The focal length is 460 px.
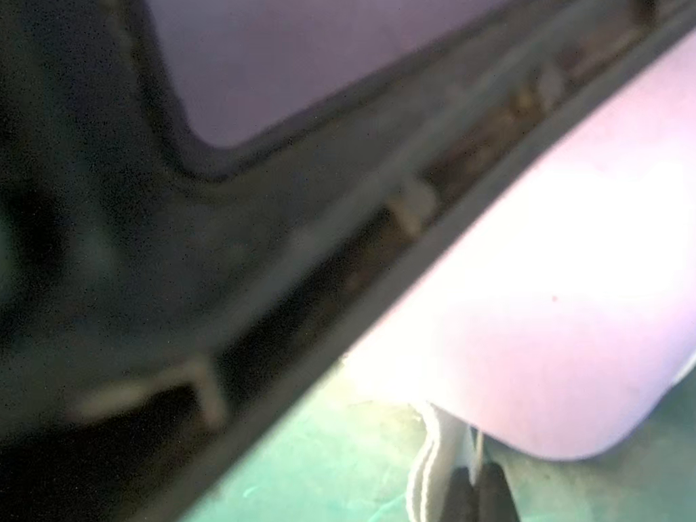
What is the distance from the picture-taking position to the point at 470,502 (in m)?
0.081

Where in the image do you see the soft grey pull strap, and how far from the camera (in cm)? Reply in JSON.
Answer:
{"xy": [432, 476], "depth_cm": 11.6}

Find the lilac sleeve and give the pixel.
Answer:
[624,281]

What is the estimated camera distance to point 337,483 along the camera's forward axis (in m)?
0.130

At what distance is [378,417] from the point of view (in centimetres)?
12.1

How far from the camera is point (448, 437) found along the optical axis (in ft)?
0.362
